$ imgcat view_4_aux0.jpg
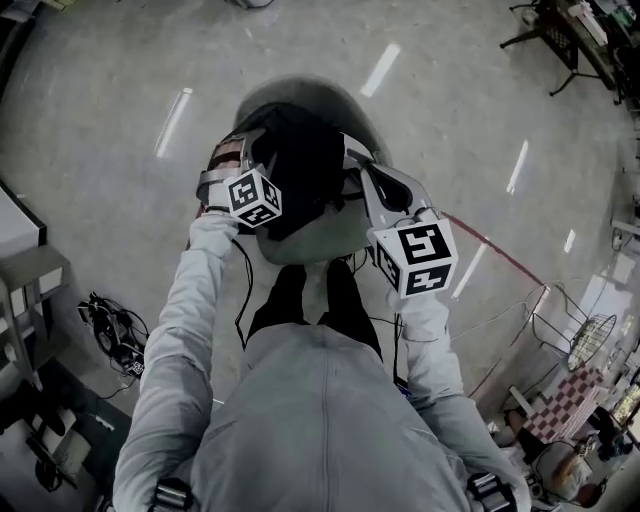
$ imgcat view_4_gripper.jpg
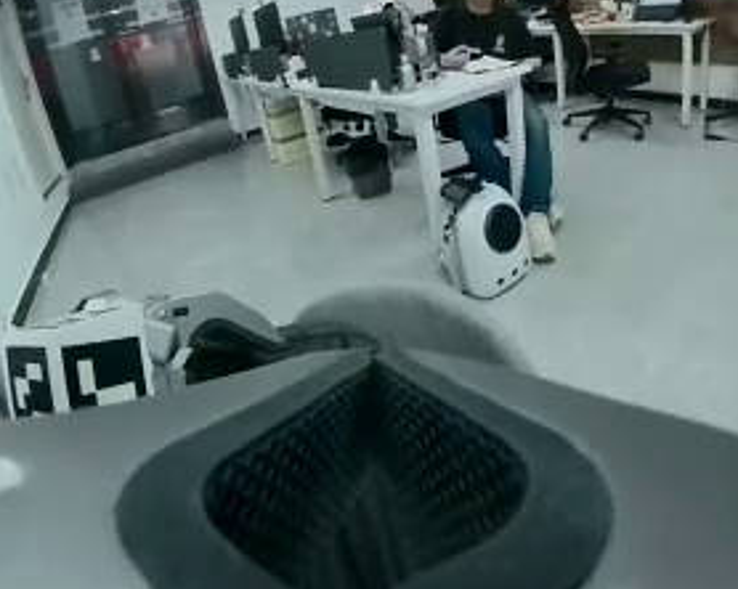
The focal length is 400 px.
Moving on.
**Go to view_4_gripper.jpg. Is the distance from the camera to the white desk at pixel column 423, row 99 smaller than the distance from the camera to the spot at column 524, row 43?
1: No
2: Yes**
2: Yes

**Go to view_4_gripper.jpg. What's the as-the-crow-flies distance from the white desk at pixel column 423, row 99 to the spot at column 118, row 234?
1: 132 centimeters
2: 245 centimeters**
2: 245 centimeters

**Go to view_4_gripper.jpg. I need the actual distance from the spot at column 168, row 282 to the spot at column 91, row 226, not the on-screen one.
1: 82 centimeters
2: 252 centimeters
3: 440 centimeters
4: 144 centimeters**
4: 144 centimeters

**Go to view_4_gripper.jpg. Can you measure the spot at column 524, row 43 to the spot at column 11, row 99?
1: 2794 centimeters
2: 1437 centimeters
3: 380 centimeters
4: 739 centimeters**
3: 380 centimeters

